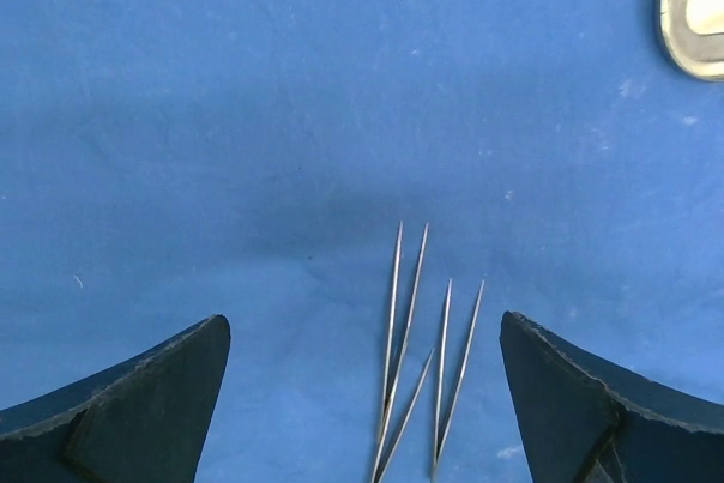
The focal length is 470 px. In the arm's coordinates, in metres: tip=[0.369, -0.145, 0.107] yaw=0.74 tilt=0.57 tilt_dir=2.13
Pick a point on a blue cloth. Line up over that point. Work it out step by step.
Blue cloth: at (228, 121)
Going straight down, the gripper lands at: (352, 248)
Error right in the image ≈ -0.052 m
Error up in the image ≈ 0.059 m
Image right, in the arm's axes = (cos(yaw), sin(yaw)) = (cos(0.74), sin(0.74)) = (0.738, 0.674)
Image up, in the arm's axes = (-sin(yaw), cos(yaw)) = (-0.674, 0.738)
Move = error right · image right + error up · image up = -0.052 · (0.738, 0.674) + 0.059 · (-0.674, 0.738) = (-0.078, 0.008) m
Target = tip + move = (0.369, -0.145) + (-0.078, 0.008) = (0.291, -0.137) m
Length of the move = √((-0.078)² + 0.008²) = 0.078 m
Lined up already (within 0.02 m)? 0.078 ≥ 0.02, so no
